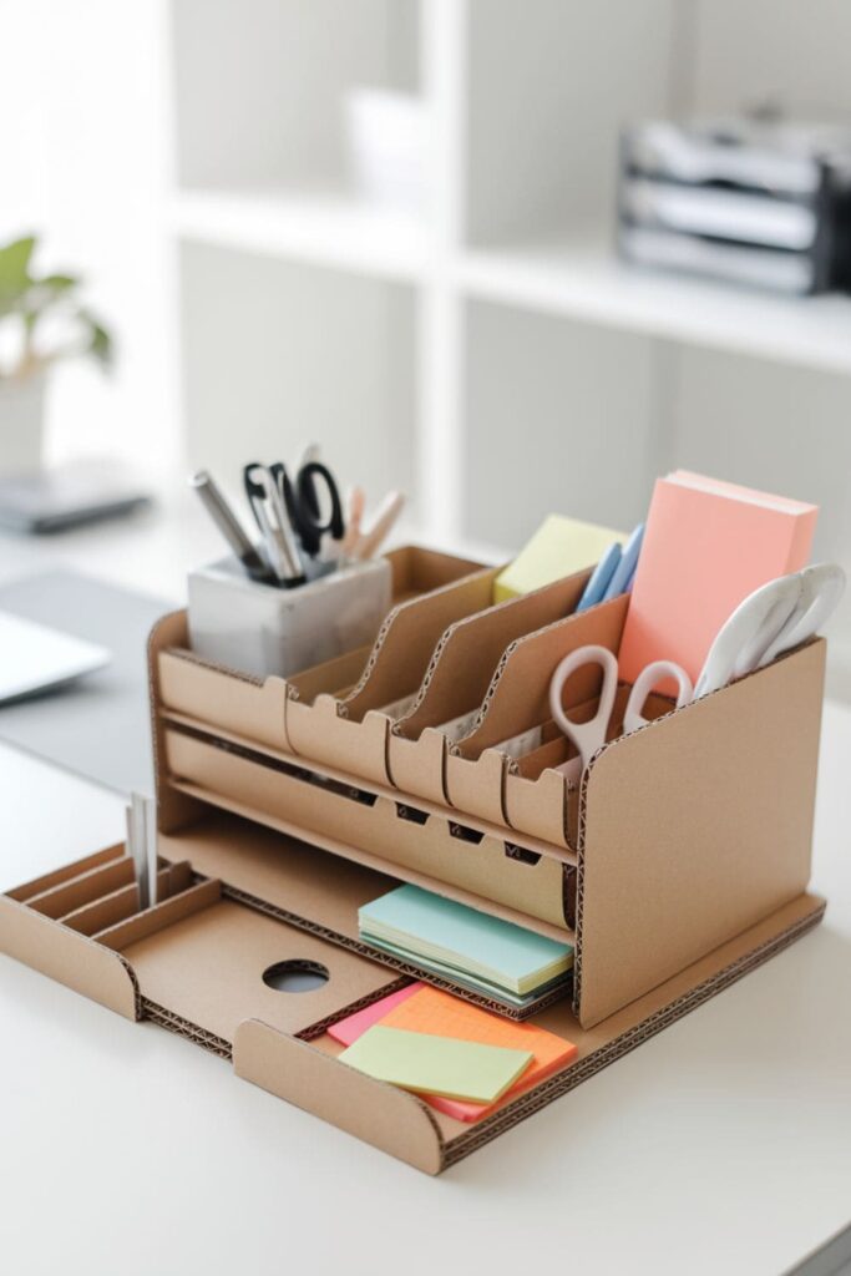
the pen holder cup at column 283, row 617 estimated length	0.10 m
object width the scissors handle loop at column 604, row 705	0.03 m
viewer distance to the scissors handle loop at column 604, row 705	1.31 m
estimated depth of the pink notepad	1.32 m
